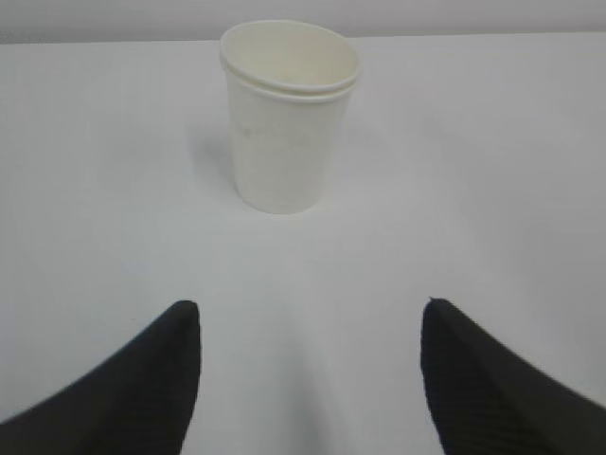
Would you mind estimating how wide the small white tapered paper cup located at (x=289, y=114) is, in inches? 2.4 in wide.
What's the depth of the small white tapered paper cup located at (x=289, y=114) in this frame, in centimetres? 21.7 cm or so.
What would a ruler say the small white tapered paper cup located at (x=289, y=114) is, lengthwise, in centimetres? Estimated 10.4 cm.
